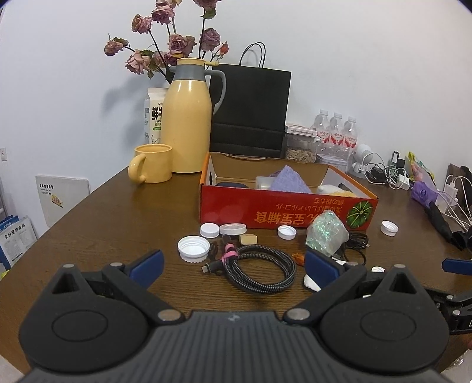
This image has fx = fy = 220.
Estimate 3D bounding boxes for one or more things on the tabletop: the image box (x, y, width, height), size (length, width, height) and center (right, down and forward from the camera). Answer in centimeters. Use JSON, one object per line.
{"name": "black braided cable", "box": [223, 245, 73, 49], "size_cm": [8.7, 8.1, 2.0], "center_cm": [3.3, 9.4, 25.9]}

